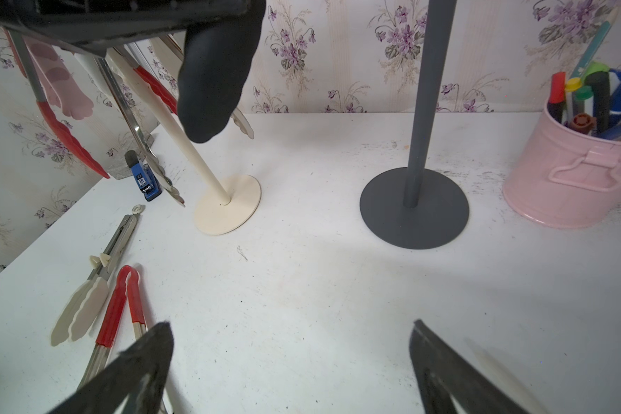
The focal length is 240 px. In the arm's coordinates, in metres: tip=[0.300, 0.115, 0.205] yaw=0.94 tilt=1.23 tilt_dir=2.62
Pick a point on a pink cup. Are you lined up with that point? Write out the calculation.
Pink cup: at (563, 182)
Spot straight below the gripper: (342, 397)
Error right in the image: about 0.252 m
Error up in the image: about 0.153 m
Image right, in the arm's axes = (cos(yaw), sin(yaw)) = (cos(0.94), sin(0.94)) = (0.590, 0.808)
Image up, in the arm's axes = (-sin(yaw), cos(yaw)) = (-0.808, 0.590)
Move = error right * image right + error up * image up = 0.252 * (0.590, 0.808) + 0.153 * (-0.808, 0.590) = (0.025, 0.294) m
Target = tip + move = (0.300, 0.115) + (0.025, 0.294) = (0.325, 0.409) m
Distance to move = sqrt(0.025^2 + 0.294^2) = 0.295 m
Lined up (within 0.02 m)? 0.295 >= 0.02, so no
